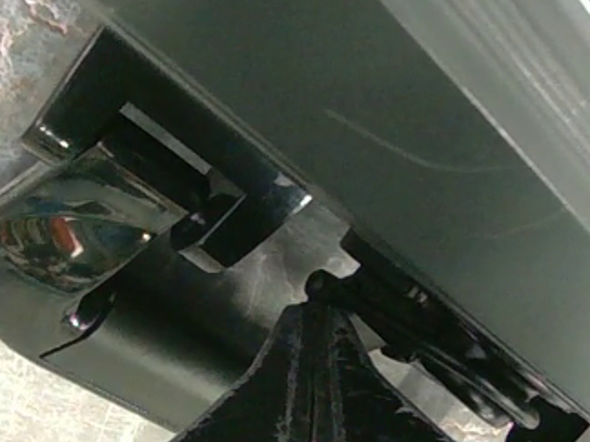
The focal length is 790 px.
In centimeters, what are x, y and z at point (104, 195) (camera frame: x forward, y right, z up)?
(10.8, -2.6, 0.3)

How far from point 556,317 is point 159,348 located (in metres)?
0.082

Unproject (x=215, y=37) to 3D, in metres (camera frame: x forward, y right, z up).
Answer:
(0.053, -0.005, 0.012)

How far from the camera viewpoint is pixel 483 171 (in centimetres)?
6.3

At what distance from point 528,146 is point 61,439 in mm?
134

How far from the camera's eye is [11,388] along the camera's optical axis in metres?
0.157

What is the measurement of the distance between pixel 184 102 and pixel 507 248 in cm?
4.6

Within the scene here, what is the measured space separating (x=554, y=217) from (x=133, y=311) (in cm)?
8.7

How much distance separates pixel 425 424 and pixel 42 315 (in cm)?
6.7

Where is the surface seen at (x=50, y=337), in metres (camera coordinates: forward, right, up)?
(0.130, -0.040, -0.019)

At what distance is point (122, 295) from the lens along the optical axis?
135 mm

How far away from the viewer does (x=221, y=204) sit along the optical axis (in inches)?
4.18

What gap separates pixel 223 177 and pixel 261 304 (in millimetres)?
60

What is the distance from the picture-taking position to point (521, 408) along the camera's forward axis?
15.2cm

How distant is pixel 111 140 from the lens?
0.099m

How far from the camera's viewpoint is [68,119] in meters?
0.096

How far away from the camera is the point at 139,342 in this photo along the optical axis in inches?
5.41

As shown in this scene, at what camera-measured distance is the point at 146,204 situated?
0.107 metres
